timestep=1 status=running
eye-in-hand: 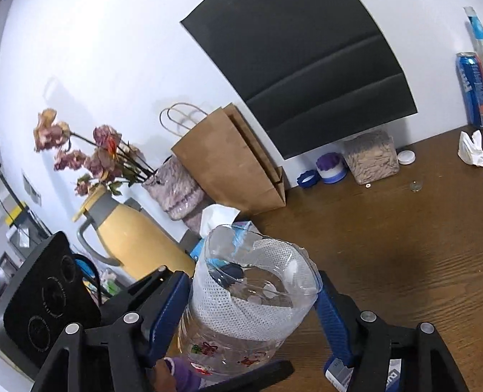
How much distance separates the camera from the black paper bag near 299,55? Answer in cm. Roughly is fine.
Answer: 26 cm, roughly.
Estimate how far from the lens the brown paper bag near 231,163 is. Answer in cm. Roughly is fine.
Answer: The camera is 50 cm from the brown paper bag near 231,163.
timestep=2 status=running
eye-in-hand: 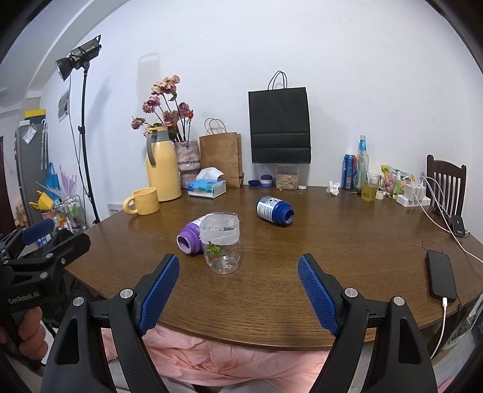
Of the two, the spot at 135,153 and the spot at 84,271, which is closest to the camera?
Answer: The spot at 84,271 is the nearer one.
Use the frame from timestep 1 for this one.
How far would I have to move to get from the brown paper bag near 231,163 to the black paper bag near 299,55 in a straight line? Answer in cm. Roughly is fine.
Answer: Roughly 29 cm.
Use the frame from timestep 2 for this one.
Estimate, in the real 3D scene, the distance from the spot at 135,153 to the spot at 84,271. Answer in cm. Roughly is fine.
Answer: approx 98 cm
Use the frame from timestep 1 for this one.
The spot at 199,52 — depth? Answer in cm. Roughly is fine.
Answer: It's roughly 40 cm from the lens.
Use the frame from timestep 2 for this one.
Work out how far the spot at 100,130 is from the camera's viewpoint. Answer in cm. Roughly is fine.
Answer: I'd estimate 109 cm.
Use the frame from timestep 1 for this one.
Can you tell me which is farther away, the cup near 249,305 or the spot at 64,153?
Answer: It's the spot at 64,153.
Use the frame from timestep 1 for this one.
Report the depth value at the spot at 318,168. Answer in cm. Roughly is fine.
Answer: I'd estimate 47 cm.
